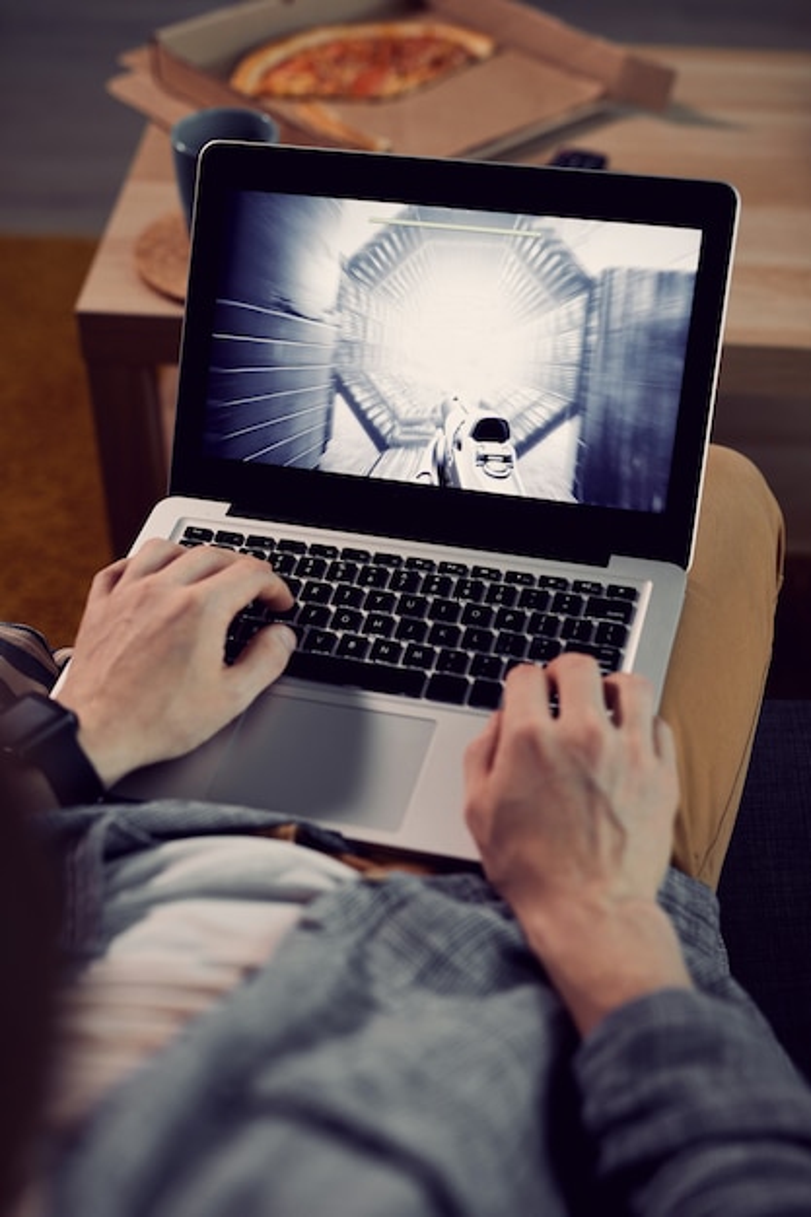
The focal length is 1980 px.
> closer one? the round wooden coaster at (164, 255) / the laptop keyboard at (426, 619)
The laptop keyboard
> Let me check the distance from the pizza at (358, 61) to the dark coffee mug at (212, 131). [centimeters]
~30.5 cm
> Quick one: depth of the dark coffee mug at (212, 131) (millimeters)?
~1539 mm
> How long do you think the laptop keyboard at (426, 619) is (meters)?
~0.281 m
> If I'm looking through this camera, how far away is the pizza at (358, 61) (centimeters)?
~179.6 cm
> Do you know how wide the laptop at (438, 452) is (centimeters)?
~33.9 cm
